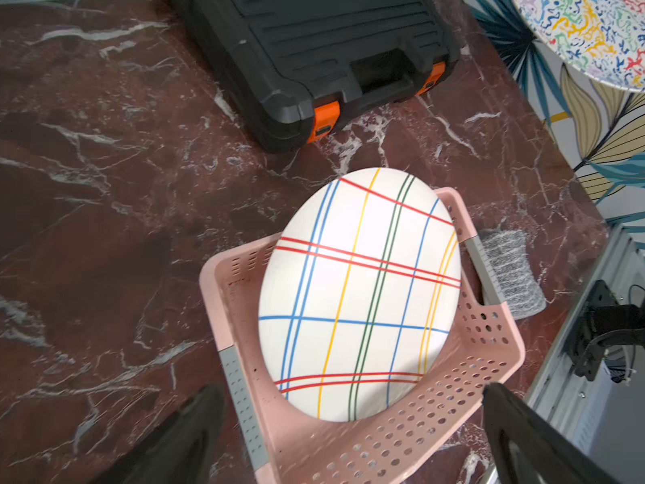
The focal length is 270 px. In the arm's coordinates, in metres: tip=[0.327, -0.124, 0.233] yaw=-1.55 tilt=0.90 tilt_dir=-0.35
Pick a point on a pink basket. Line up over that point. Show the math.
Pink basket: at (302, 449)
Where the gripper would land: (275, 366)
Error right in the image ≈ 0.041 m
Error up in the image ≈ -0.076 m
Image right, in the arm's axes = (cos(yaw), sin(yaw)) = (cos(-1.55), sin(-1.55)) = (0.021, -1.000)
Image up, in the arm's axes = (-sin(yaw), cos(yaw)) = (1.000, 0.021)
Move = error right × image right + error up × image up = 0.041 × (0.021, -1.000) + (-0.076) × (1.000, 0.021) = (-0.075, -0.043) m
Goal = tip + move = (0.327, -0.124) + (-0.075, -0.043) = (0.252, -0.167) m
Distance to move = √((-0.075)² + (-0.043)²) = 0.086 m
Lined up already (within 0.02 m)? 0.086 ≥ 0.02, so no
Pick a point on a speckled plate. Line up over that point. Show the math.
Speckled plate: at (608, 37)
Where the gripper would land: (275, 366)
Error right in the image ≈ 0.267 m
Error up in the image ≈ 0.281 m
Image right, in the arm's axes = (cos(yaw), sin(yaw)) = (cos(-1.55), sin(-1.55)) = (0.021, -1.000)
Image up, in the arm's axes = (-sin(yaw), cos(yaw)) = (1.000, 0.021)
Move = error right × image right + error up × image up = 0.267 × (0.021, -1.000) + 0.281 × (1.000, 0.021) = (0.287, -0.261) m
Goal = tip + move = (0.327, -0.124) + (0.287, -0.261) = (0.614, -0.385) m
Distance to move = √(0.287² + (-0.261)²) = 0.388 m
Lined up already (within 0.02 m)? 0.388 ≥ 0.02, so no
